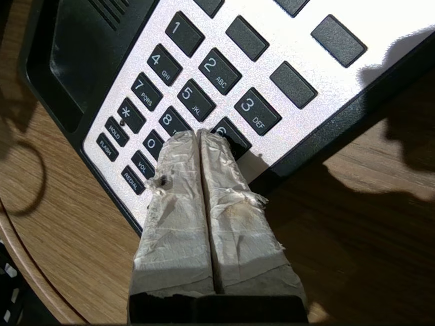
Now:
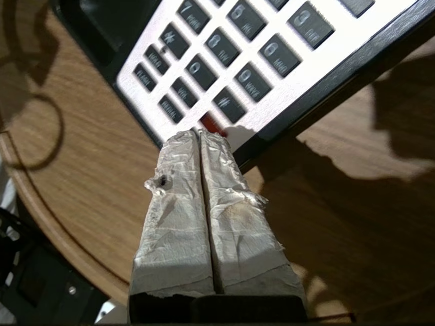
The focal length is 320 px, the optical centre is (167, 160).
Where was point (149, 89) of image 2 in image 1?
[111, 159]
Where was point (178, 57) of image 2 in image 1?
[136, 131]
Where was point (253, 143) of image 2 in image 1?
hidden
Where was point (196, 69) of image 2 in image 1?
[153, 144]
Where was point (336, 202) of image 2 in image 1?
[309, 276]
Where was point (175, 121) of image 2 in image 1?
[137, 193]
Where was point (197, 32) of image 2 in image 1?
[152, 108]
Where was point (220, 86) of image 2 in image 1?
hidden
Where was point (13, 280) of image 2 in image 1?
[11, 319]
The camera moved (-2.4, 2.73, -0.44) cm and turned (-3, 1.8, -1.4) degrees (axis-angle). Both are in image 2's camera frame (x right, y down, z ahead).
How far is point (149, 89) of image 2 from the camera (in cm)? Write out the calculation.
Same point in image 1: (111, 159)
Lens distortion: small
With the camera's turn undone = (111, 159) rotated by (3, -1.8, 1.4) degrees = (101, 141)
Disparity in y = 141 − 89 = 52 px
Pixels from centre = 141 − 160 = -19 px
Depth = (focal length × move down − pixels from centre × move ahead) / disparity = (320 × 2.73 − (-19) × (-0.44)) / 52 = (873.6 − 8.36) / 52 = 865.24 / 52 = 16.6 cm
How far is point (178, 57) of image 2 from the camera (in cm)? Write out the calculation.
Same point in image 1: (136, 131)
Lens distortion: small
With the camera's turn undone = (136, 131) rotated by (3, -1.8, 1.4) degrees = (127, 113)
Disparity in y = 113 − 57 = 56 px
Pixels from centre = 113 − 160 = -47 px
Depth = (focal length × move down − pixels from centre × move ahead) / disparity = (320 × 2.73 − (-47) × (-0.44)) / 56 = (873.6 − 20.68) / 56 = 852.92 / 56 = 15.2 cm
